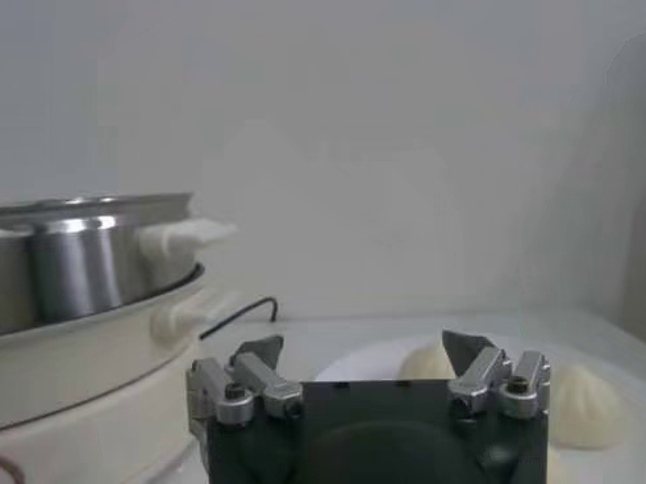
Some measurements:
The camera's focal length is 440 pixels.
- Give me the range from the camera to the spot at 23,34.
- 65.9 centimetres
- Give me the range from the camera to the spot at 254,59.
- 64.3 centimetres
- Give me the range from the camera to the spot at 200,92.
- 65.5 centimetres
- Give me the range from the camera to the spot at 584,322.
- 61.8 centimetres
- Give me the range from the camera to the spot at 4,137.
- 68.8 centimetres
- Give me the range from the camera to the spot at 271,442.
- 13.6 centimetres
- Measure the straight-line distance from the spot at 200,92 to the spot at 365,393.
- 60.2 centimetres
- I'd like the distance from the camera to the spot at 365,393.
- 15.6 centimetres
